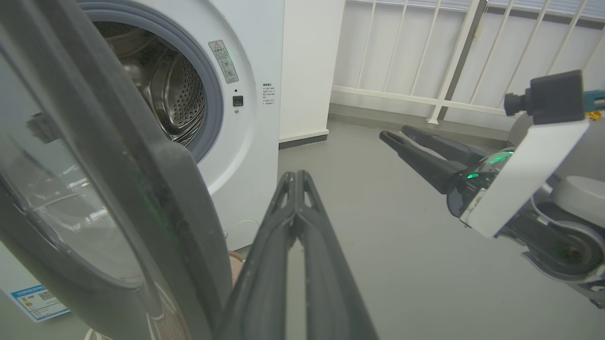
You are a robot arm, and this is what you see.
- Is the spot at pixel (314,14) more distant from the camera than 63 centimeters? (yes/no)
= Yes.
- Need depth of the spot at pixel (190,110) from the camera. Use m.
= 0.813
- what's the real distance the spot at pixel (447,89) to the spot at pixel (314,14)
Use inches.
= 48.8
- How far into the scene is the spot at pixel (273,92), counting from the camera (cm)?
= 52.1
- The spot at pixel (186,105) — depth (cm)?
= 81.1
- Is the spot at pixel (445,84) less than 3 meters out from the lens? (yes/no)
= Yes.
